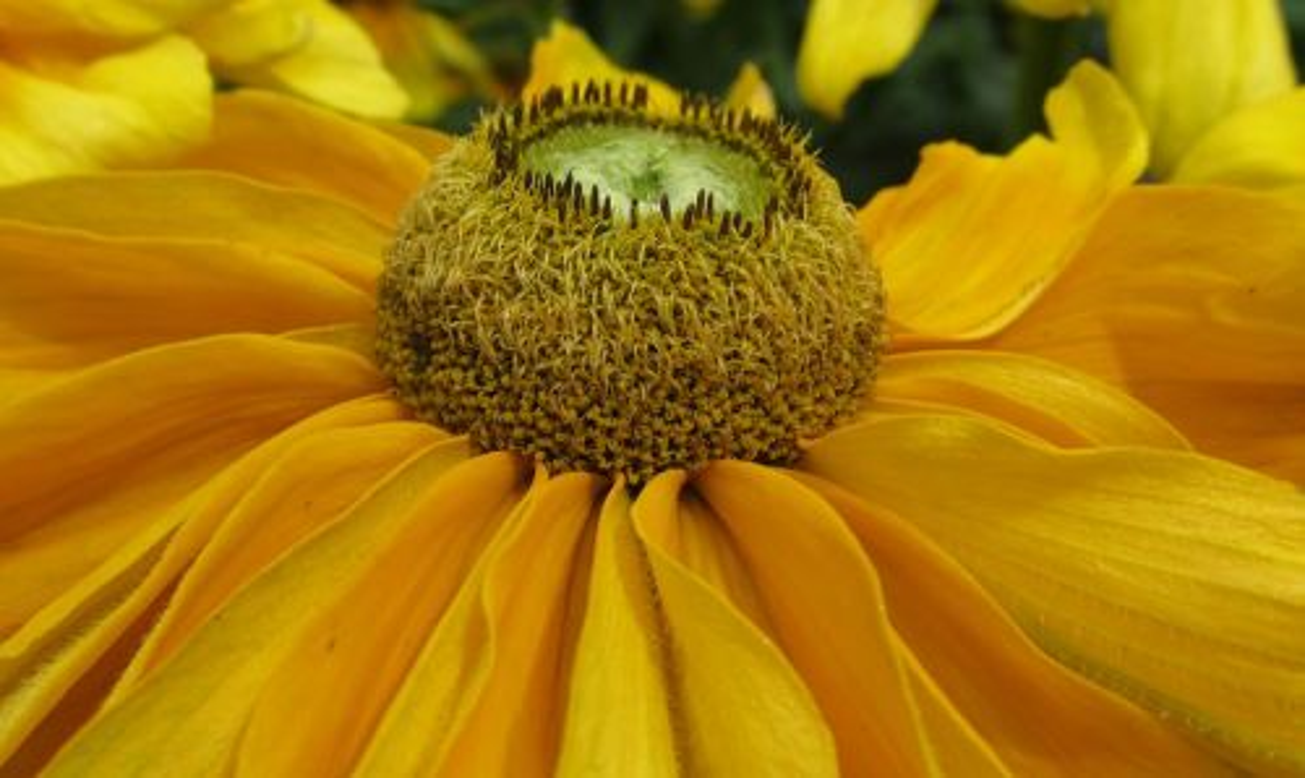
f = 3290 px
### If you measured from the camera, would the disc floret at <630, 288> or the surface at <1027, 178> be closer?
The disc floret at <630, 288>.

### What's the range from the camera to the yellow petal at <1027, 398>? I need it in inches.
6.3 inches.

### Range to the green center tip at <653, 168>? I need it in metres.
0.157 metres.

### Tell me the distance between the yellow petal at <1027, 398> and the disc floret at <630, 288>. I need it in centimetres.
2.1 centimetres.

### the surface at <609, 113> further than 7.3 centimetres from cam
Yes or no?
Yes.

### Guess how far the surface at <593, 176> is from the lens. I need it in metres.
0.156 metres.

